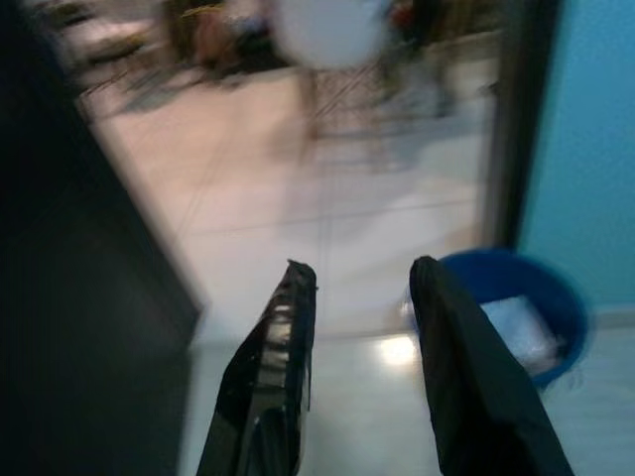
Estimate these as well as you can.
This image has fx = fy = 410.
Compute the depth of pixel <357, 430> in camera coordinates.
32.9 inches.

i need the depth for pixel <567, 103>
22.1 inches.

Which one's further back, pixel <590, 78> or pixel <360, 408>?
Pixel <360, 408>.

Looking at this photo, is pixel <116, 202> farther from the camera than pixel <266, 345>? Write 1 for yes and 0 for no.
1

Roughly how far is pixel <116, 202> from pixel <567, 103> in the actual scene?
31.4 inches.

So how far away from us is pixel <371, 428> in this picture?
32.8 inches.

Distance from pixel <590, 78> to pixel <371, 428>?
28.3 inches.

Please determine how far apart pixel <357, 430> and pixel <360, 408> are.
1.9 inches.

